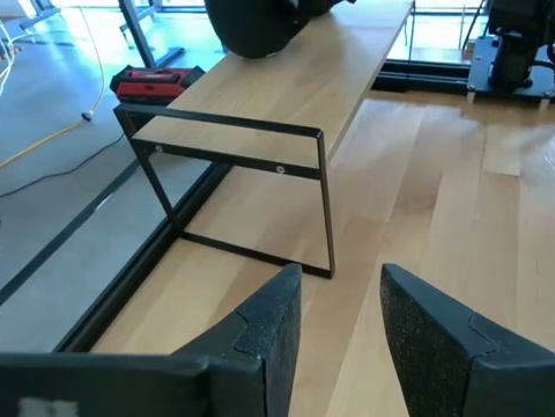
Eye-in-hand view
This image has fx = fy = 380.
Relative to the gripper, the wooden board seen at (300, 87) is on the left.
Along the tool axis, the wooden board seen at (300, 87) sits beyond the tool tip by 32.0 cm.
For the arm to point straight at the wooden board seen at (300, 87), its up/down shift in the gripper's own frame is 4.4 cm up.
